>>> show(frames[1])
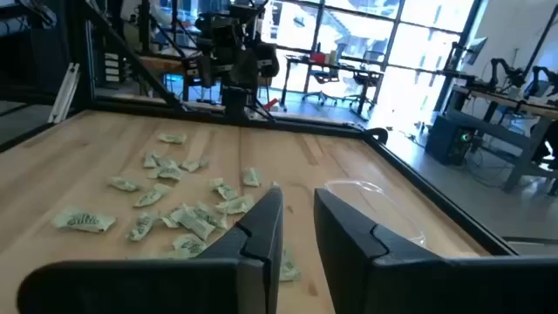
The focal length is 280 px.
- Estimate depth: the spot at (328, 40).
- 4.52 m.
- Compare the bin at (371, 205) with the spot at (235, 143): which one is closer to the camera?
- The bin at (371, 205).
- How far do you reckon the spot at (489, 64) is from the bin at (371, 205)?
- 4.04 m.
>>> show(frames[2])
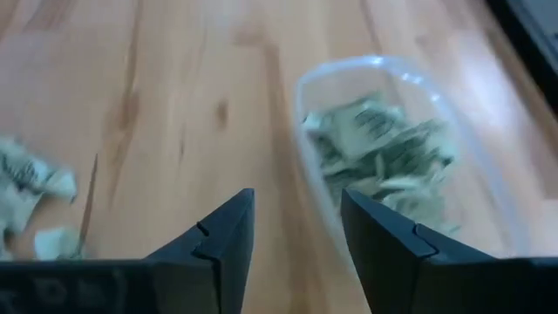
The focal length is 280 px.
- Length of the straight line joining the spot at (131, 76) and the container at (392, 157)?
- 0.20 m.
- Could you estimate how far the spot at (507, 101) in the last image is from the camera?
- 0.24 m.
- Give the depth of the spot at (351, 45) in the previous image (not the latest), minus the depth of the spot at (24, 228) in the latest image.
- 4.39 m.
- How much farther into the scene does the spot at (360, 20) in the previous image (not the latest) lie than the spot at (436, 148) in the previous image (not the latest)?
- 1.07 m.
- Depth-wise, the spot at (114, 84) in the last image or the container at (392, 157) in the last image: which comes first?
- The container at (392, 157) in the last image.
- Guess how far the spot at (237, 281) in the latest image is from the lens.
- 0.08 m.
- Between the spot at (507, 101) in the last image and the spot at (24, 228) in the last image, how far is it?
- 0.36 m.
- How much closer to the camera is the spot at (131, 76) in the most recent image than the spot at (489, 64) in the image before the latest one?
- 3.22 m.
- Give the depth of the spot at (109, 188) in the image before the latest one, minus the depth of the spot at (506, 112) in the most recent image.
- 0.16 m.
